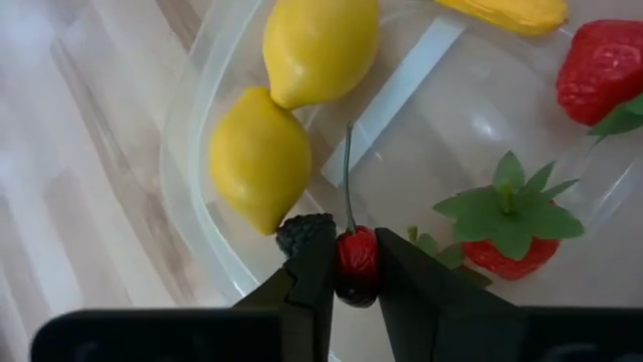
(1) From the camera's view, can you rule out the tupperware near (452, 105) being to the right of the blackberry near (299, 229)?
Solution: no
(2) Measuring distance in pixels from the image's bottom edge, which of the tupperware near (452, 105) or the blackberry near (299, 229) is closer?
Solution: the blackberry
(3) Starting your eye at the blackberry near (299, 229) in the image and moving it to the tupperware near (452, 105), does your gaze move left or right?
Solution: right
